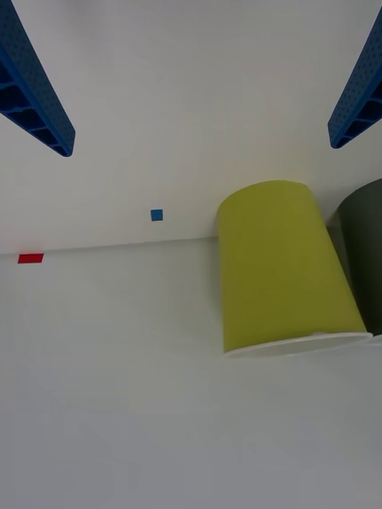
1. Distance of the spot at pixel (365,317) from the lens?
around 534 millimeters
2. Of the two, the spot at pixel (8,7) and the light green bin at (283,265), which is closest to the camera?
the spot at pixel (8,7)
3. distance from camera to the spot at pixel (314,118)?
around 400 millimeters
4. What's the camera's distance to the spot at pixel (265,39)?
around 298 millimeters
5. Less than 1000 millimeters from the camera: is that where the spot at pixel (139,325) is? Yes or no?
yes
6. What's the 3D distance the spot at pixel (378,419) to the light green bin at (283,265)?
around 352 millimeters
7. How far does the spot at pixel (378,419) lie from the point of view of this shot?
around 584 millimeters
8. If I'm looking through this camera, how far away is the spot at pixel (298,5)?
around 277 millimeters
